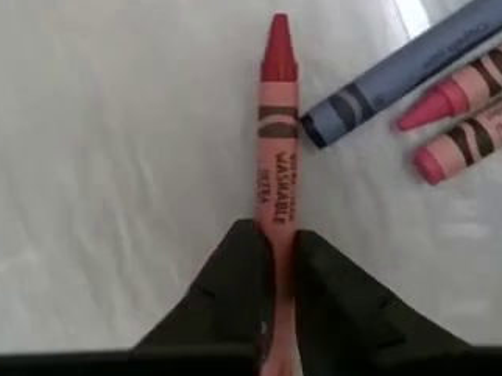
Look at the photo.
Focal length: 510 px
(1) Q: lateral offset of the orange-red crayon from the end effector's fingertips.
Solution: Left by 1 millimetre.
